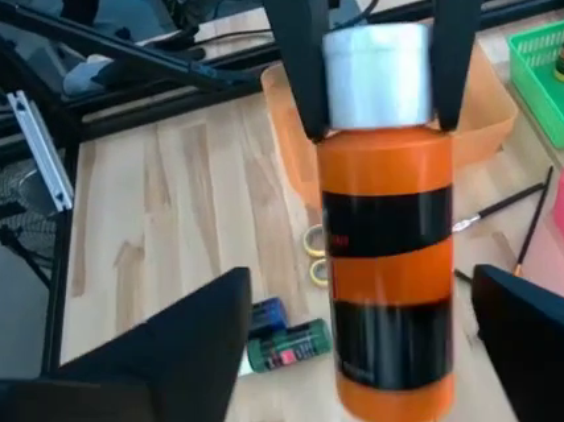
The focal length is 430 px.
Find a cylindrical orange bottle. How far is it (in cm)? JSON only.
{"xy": [387, 158], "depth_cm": 9.2}
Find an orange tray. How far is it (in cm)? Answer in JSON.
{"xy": [489, 107], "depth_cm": 50.6}
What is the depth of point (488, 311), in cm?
9.8
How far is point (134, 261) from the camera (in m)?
0.506
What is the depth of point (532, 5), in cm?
59.1
